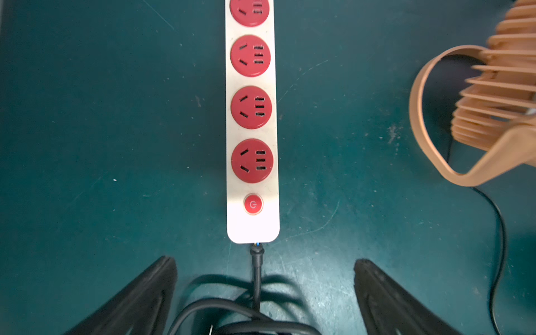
- gripper-frame in-plane fingertip move to the power strip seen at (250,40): left 1.3 cm, then up 10.3 cm
- TCP to the red switch seen at (254,201) along tool axis: 6.6 cm
- the power strip offset from the gripper tips along pointing direction: 13.0 cm
- end effector lateral offset to the red switch seen at (254,201): left 1.0 cm
